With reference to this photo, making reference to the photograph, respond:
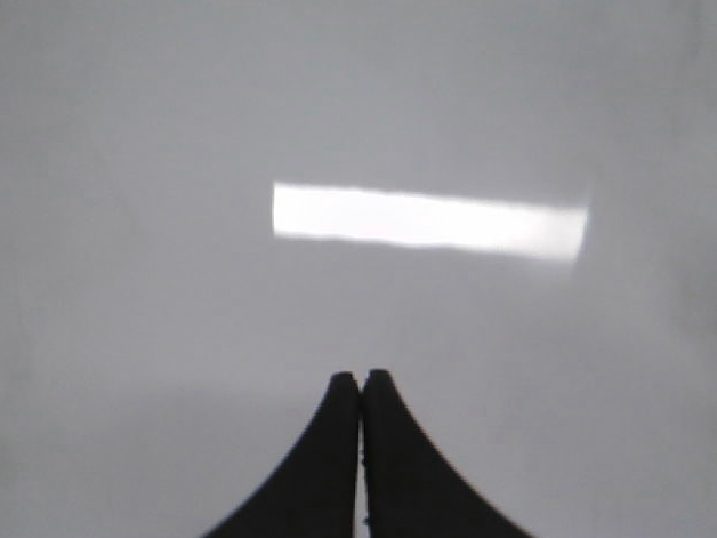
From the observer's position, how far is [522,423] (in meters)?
0.201

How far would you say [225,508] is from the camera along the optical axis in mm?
189

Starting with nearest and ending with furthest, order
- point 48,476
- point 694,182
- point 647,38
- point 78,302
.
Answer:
point 48,476
point 78,302
point 694,182
point 647,38

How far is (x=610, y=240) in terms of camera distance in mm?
225

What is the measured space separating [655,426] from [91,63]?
27.0 cm

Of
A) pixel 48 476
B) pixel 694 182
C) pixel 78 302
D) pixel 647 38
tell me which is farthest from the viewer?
pixel 647 38

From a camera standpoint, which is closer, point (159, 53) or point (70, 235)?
point (70, 235)

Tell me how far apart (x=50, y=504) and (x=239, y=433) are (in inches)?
2.50

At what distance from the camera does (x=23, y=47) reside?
0.811 ft

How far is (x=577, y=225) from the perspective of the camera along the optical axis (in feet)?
0.742

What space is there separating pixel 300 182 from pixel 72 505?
0.459ft

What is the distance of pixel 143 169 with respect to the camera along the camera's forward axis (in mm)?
230

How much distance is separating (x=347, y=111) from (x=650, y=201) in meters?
0.131

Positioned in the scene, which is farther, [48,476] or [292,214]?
[292,214]

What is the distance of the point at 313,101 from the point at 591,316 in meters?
0.145

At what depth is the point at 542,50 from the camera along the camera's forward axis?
0.826 ft

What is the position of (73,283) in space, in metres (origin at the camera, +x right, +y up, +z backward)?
(-0.107, -0.006, -0.213)

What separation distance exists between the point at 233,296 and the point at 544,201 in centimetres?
13.1

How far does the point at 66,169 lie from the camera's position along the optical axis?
0.229 meters

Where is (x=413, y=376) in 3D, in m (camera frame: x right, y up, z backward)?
(0.020, -0.039, -0.205)

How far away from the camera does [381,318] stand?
0.212m

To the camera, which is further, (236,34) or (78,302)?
(236,34)

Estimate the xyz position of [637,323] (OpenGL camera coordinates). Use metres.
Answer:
(0.106, -0.021, -0.214)
